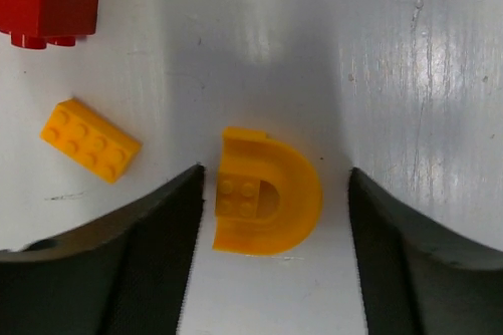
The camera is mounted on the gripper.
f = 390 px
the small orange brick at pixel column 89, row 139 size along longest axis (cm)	3.3
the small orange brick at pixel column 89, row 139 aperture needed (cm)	1.9
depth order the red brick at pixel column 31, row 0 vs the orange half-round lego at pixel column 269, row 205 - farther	orange half-round lego
